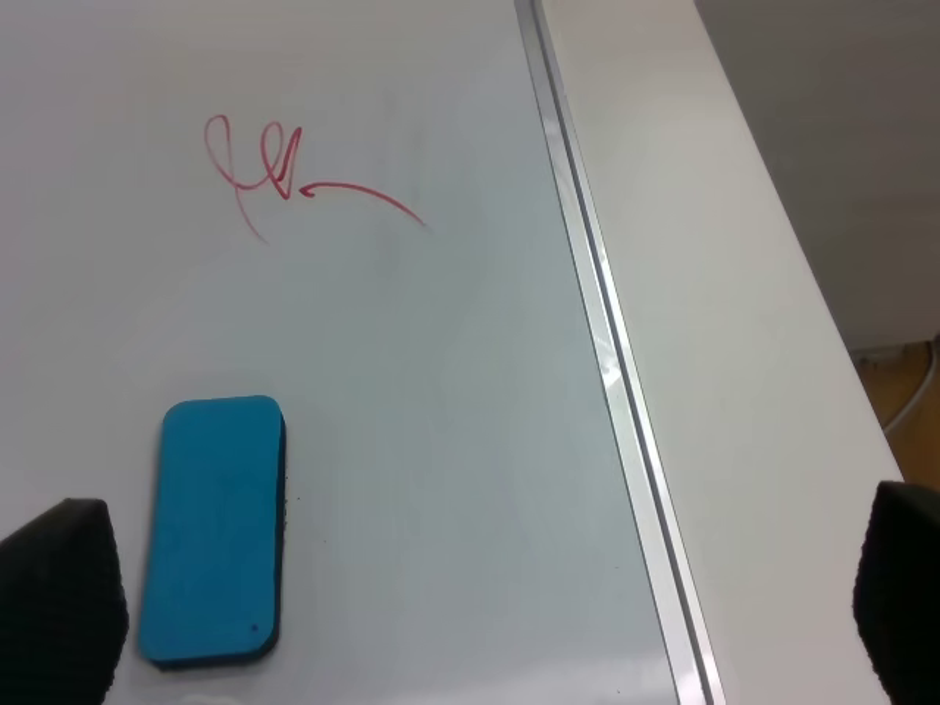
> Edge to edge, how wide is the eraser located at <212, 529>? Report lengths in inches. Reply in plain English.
Around 2 in across.
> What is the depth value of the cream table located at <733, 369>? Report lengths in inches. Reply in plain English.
18 in or so.
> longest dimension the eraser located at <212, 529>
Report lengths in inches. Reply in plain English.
About 5 in.
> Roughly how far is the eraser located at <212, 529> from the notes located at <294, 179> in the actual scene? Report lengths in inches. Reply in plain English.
Somewhere around 9 in.
